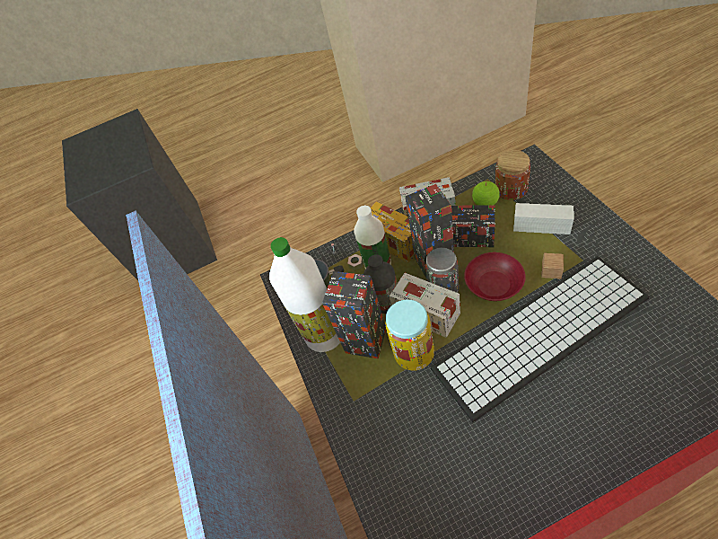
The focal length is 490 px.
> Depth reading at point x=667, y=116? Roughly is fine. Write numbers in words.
ninety-four inches
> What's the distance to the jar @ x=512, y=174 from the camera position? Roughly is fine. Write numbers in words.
forty-four inches
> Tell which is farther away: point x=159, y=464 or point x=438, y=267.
point x=159, y=464
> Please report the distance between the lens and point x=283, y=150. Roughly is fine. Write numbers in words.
one hundred ten inches
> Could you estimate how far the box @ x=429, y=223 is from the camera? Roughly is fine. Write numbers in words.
thirty-seven inches
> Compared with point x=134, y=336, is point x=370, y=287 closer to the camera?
yep
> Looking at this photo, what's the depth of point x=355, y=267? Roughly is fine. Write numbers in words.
forty-five inches
